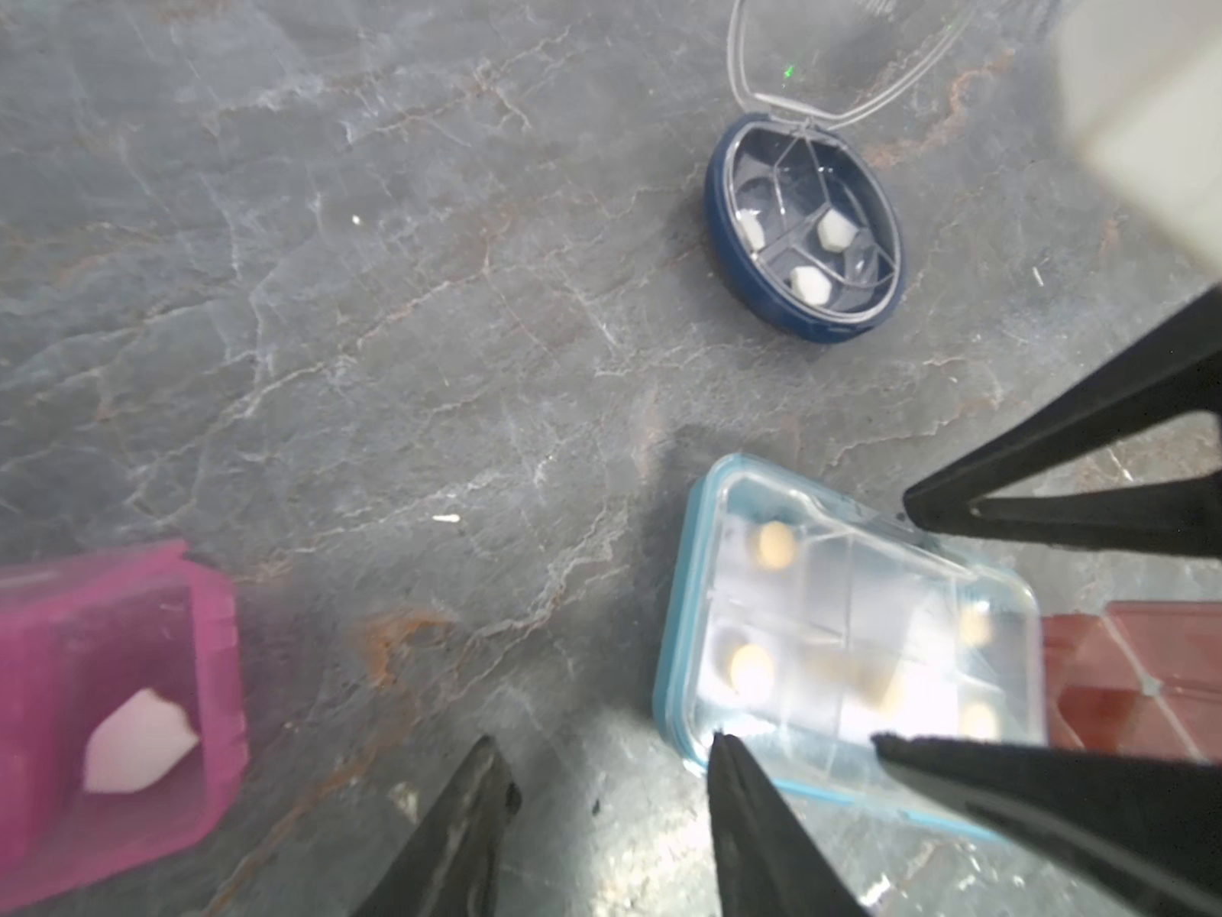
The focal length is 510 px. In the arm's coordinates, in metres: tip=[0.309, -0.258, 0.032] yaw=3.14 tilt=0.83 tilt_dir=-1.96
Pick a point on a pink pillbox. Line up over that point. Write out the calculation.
Pink pillbox: at (74, 714)
Where the gripper would land: (568, 732)
Error right in the picture: about -0.086 m
Error up in the picture: about 0.009 m
Picture right, in the arm's axes = (cos(yaw), sin(yaw)) = (cos(3.14), sin(3.14)) = (-1.000, 0.002)
Picture up, in the arm's axes = (-sin(yaw), cos(yaw)) = (-0.002, -1.000)
Move = error right * picture right + error up * picture up = -0.086 * (-1.000, 0.002) + 0.009 * (-0.002, -1.000) = (0.086, -0.009) m
New position = tip + move = (0.309, -0.258) + (0.086, -0.009) = (0.395, -0.267) m
Distance to move = sqrt(0.086^2 + (-0.009)^2) = 0.086 m
Already lined up (within 0.02 m)? 0.086 >= 0.02, so no
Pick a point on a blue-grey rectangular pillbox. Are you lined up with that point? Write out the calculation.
Blue-grey rectangular pillbox: at (845, 628)
Where the gripper would land: (568, 732)
Error right in the picture: about 0.075 m
Error up in the picture: about 0.020 m
Picture right, in the arm's axes = (cos(yaw), sin(yaw)) = (cos(3.14), sin(3.14)) = (-1.000, 0.002)
Picture up, in the arm's axes = (-sin(yaw), cos(yaw)) = (-0.002, -1.000)
Move = error right * picture right + error up * picture up = 0.075 * (-1.000, 0.002) + 0.020 * (-0.002, -1.000) = (-0.075, -0.020) m
New position = tip + move = (0.309, -0.258) + (-0.075, -0.020) = (0.234, -0.278) m
Distance to move = sqrt((-0.075)^2 + (-0.020)^2) = 0.078 m
Lined up (within 0.02 m)? 0.078 >= 0.02, so no
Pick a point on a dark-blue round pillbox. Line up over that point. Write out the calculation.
Dark-blue round pillbox: at (803, 238)
Where the gripper would land: (568, 732)
Error right in the picture: about 0.077 m
Error up in the picture: about 0.137 m
Picture right, in the arm's axes = (cos(yaw), sin(yaw)) = (cos(3.14), sin(3.14)) = (-1.000, 0.002)
Picture up, in the arm's axes = (-sin(yaw), cos(yaw)) = (-0.002, -1.000)
Move = error right * picture right + error up * picture up = 0.077 * (-1.000, 0.002) + 0.137 * (-0.002, -1.000) = (-0.077, -0.137) m
New position = tip + move = (0.309, -0.258) + (-0.077, -0.137) = (0.232, -0.395) m
Distance to move = sqrt((-0.077)^2 + (-0.137)^2) = 0.157 m
Already lined up (within 0.02 m)? 0.157 >= 0.02, so no
